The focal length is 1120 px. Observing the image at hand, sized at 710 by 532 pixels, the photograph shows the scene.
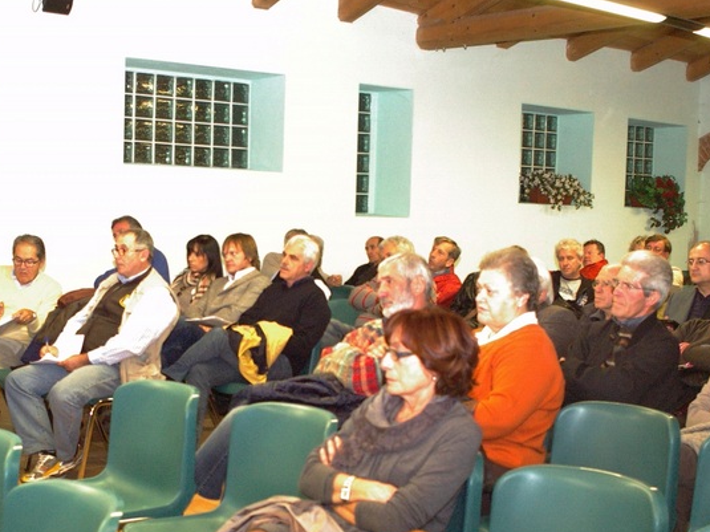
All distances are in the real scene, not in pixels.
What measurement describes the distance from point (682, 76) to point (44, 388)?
11172 millimetres

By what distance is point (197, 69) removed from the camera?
9.68m

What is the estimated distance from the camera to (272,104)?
401 inches

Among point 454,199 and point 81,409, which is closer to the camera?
point 81,409

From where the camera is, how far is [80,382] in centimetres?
539

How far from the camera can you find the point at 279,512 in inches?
118

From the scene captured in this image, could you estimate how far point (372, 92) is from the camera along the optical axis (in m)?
11.4

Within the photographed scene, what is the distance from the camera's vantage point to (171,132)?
31.9ft

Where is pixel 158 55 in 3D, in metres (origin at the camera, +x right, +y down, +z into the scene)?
(-1.63, -1.75, 9.22)

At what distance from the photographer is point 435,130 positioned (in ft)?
38.0

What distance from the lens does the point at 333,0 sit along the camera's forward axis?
34.4 ft

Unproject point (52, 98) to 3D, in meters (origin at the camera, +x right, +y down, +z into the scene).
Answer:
(-2.36, -1.30, 8.63)

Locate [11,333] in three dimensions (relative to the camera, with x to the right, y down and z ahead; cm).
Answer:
(-207, 41, 666)

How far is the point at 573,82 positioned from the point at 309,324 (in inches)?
306

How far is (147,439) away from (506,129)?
9.04 metres

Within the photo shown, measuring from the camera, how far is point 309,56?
10318 millimetres

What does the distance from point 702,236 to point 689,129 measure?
1449 millimetres

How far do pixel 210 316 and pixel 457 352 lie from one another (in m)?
4.02

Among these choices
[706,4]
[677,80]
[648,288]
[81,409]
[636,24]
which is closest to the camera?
[648,288]

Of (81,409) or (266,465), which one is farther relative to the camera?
(81,409)

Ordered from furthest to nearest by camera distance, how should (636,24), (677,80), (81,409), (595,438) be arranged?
(677,80) > (636,24) > (81,409) > (595,438)

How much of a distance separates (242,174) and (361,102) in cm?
205

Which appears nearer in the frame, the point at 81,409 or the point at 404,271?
the point at 404,271
